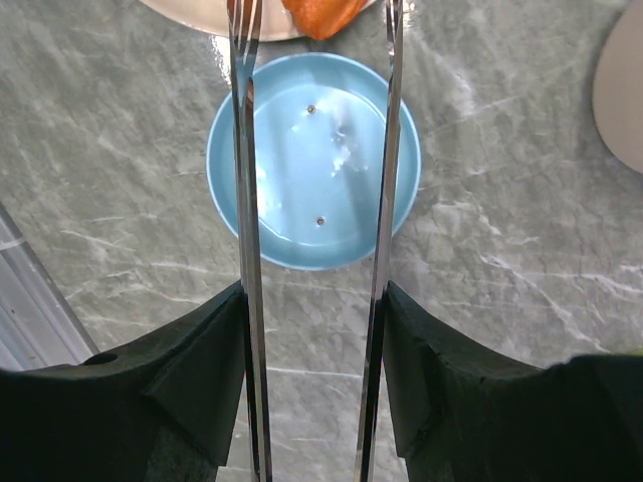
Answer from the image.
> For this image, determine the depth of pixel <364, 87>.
around 20.8 cm
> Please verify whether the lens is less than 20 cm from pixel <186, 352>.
yes
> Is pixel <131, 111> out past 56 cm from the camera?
no
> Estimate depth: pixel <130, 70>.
around 22.6 cm
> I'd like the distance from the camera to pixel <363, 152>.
around 22.5 cm
